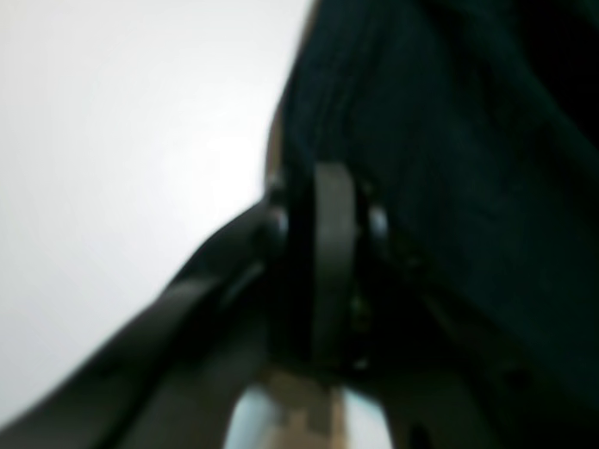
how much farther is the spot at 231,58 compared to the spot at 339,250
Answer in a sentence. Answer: The depth of the spot at 231,58 minus the depth of the spot at 339,250 comes out to 2.9 cm.
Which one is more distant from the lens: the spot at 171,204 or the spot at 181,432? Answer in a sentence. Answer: In this photo, of the spot at 171,204 and the spot at 181,432, the more distant one is the spot at 171,204.
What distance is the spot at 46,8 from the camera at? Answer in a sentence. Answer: The distance from the camera to the spot at 46,8 is 11.5 cm.
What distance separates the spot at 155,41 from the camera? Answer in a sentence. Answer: The camera sees the spot at 155,41 at a depth of 12.3 cm.
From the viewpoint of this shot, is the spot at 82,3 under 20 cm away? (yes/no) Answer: Yes
